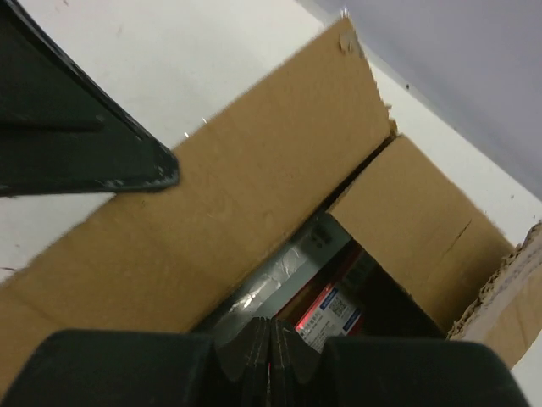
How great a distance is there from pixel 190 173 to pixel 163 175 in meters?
0.013

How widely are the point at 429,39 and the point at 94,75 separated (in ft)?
1.229

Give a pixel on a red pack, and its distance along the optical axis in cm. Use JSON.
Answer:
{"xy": [332, 309], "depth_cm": 31.2}

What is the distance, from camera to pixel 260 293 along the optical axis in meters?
0.297

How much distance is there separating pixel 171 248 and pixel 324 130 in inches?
3.63

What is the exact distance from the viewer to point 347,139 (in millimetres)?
174

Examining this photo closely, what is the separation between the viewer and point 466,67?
0.401 metres

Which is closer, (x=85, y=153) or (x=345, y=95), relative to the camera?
(x=85, y=153)

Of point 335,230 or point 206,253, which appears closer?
point 206,253

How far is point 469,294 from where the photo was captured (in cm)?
19.4

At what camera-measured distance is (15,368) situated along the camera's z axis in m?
0.131

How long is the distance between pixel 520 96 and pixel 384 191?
0.362 metres

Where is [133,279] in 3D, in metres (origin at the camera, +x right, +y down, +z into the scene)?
(-0.058, 0.033, 0.141)

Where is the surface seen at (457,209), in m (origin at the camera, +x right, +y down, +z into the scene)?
(0.109, 0.004, 0.191)

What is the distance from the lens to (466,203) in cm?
19.2

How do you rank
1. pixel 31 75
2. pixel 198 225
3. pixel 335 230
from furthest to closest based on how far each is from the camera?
pixel 335 230, pixel 198 225, pixel 31 75

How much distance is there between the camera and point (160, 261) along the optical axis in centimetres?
14.5

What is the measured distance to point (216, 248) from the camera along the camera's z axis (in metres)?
0.157
